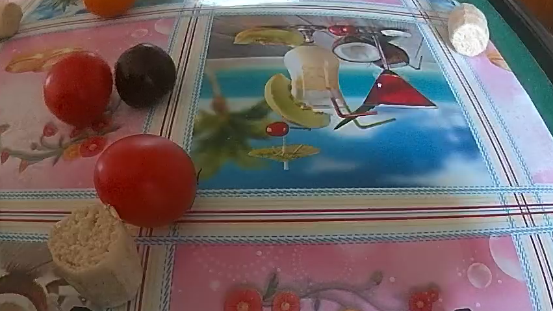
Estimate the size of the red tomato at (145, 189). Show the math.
Physical size ≈ 2.8 cm
Edge pixels: (145, 134), (145, 226)
Size in the image = 226 - 134 = 92 px
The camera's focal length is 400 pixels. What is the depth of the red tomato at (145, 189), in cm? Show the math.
Depth = focal length * physical size / size in the image = 400 * 2.8 / 92 = 12.2 cm
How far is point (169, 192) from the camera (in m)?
0.115
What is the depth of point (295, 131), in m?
0.158
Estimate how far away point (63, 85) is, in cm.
14.5
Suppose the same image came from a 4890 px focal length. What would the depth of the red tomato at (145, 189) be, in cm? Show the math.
Depth = focal length * physical size / size in the image = 4890 * 2.8 / 92 = 148.8 cm
